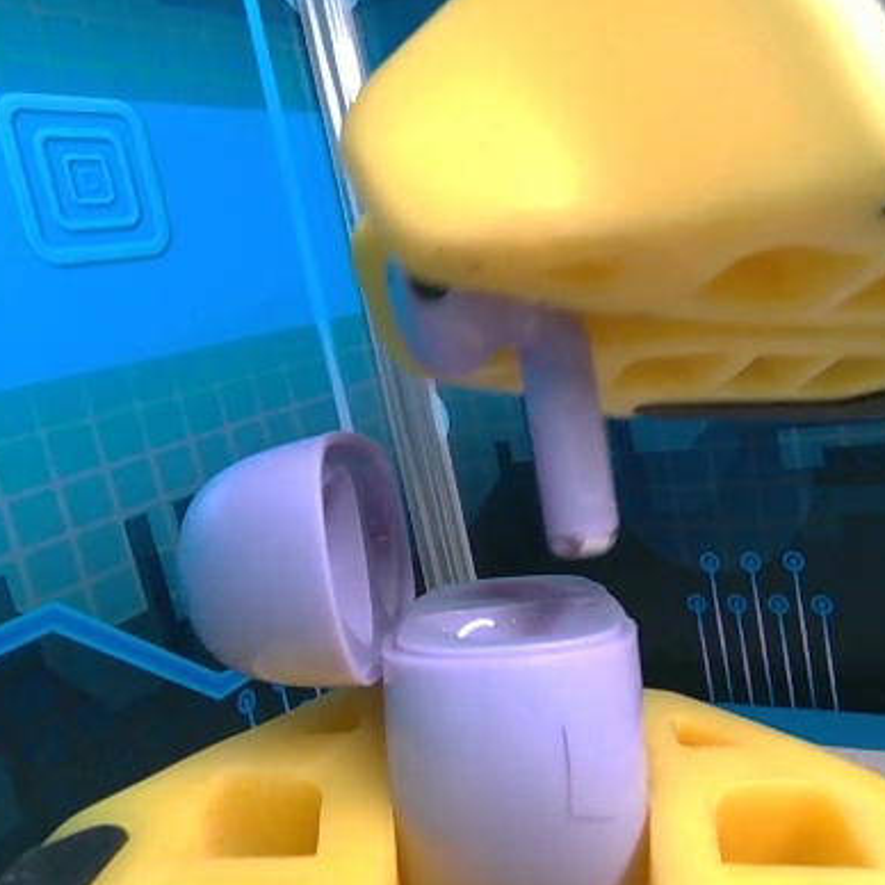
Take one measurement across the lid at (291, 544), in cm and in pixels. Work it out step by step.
True span: about 2.0 cm
Opposite edges: (273, 450), (320, 685)
Span in pixels = sqrt((320 - 273)^2 + (685 - 450)^2) = 240 px
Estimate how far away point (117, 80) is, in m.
0.651
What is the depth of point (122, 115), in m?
0.652
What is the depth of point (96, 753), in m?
0.587
